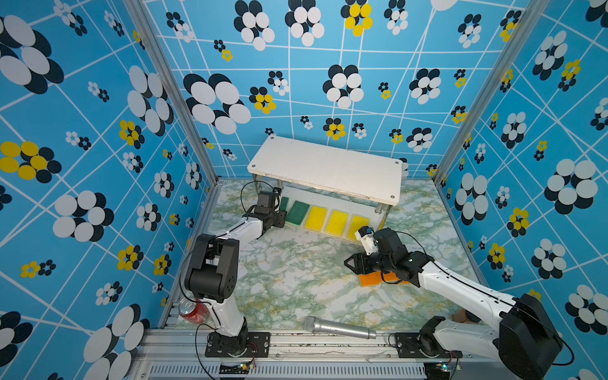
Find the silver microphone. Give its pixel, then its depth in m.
(314, 324), 0.755 m
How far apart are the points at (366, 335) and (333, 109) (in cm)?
85.4
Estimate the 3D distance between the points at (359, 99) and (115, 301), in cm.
106.4
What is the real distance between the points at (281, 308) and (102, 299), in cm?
50.9
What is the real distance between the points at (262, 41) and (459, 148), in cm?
95.0
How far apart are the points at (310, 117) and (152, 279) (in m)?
0.85
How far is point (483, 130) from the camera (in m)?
0.94
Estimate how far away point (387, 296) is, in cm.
85.2
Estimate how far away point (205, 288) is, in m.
0.49
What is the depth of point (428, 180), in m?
1.23
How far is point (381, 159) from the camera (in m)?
0.81
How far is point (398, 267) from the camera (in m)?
0.62
